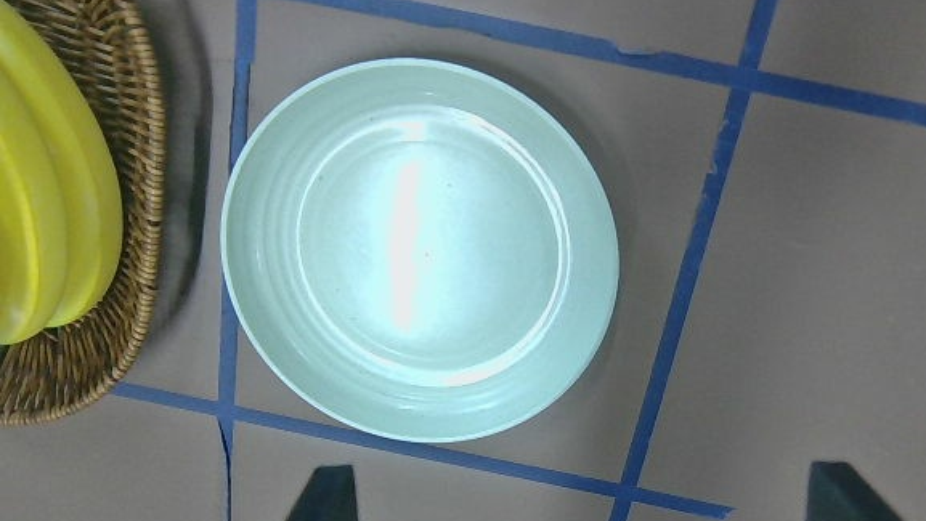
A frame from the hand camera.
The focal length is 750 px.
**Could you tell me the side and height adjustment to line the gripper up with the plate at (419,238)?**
Left: 0.072m, up: 0.022m

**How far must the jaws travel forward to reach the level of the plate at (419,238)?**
Approximately 0.236m

